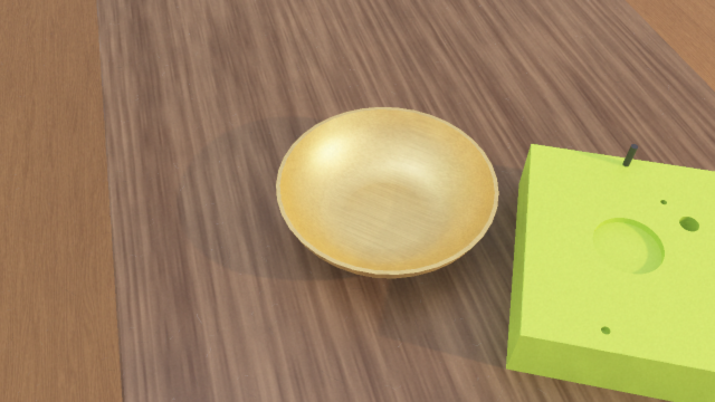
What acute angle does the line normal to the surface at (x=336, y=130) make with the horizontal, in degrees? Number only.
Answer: 26
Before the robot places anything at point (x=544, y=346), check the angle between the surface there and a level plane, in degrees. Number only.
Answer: 90
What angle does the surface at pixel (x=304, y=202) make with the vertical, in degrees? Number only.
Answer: 47
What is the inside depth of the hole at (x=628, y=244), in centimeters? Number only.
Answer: 0.5
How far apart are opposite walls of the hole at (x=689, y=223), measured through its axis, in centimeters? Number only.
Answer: 1.4
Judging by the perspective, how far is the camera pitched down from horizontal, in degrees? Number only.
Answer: 50
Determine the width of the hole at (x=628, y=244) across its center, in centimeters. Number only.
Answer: 4.9
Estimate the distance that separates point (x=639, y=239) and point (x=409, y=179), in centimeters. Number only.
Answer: 18.5
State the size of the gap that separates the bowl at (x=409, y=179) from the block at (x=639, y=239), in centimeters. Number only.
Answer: 2.1
